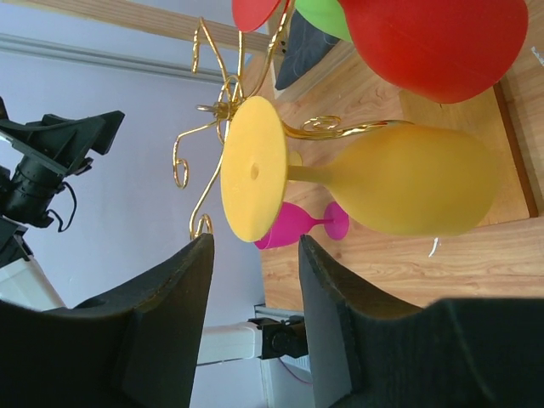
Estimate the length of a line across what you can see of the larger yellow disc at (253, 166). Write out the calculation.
Physical size ≈ 7.3 cm
Endpoints: (250, 241), (257, 96)
Size in pixels = sqrt((257 - 250)^2 + (241 - 96)^2) = 145 px
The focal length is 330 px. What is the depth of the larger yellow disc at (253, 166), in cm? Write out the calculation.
Distance from the camera = focal length * physical size / size in pixels = 330 * 7.3 / 145 = 16.6 cm
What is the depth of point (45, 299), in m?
0.470
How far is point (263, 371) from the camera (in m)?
0.923
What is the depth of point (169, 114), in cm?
98.2
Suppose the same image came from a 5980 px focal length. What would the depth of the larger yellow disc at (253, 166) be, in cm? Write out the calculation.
Distance from the camera = focal length * physical size / size in pixels = 5980 * 7.3 / 145 = 301.1 cm
